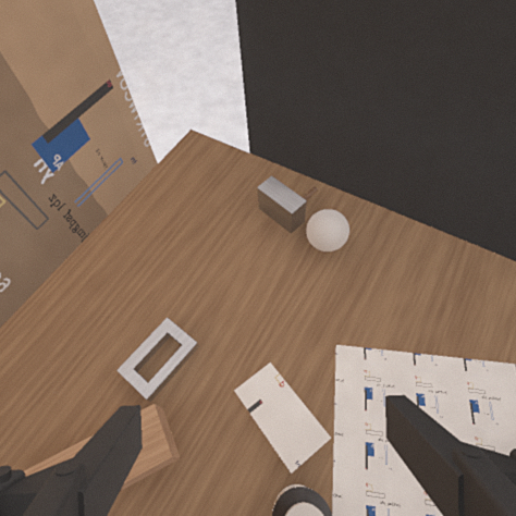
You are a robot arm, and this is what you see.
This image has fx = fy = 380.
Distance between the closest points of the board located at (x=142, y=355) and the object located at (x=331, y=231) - 19.5 centimeters
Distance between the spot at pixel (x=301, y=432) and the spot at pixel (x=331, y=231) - 23.7 centimeters
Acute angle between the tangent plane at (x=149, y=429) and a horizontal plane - 0 deg
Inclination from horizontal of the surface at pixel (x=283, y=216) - 90 deg
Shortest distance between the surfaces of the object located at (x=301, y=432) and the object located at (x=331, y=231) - 16.0 centimeters
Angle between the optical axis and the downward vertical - 30 deg
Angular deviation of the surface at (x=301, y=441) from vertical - 80 deg
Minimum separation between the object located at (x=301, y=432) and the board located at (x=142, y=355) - 6.8 centimeters
